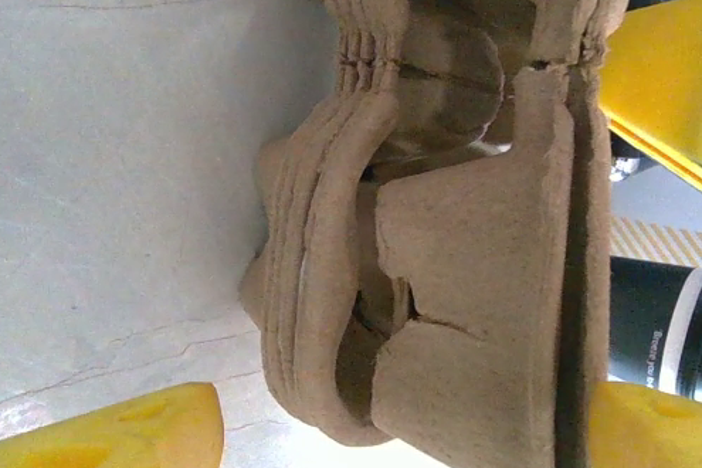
* **the top carrier seen at (478, 287) left/right from fingers:** 1.5 centimetres to the right
* **gripper advance to level with the top carrier seen at (478, 287):** 2.6 centimetres
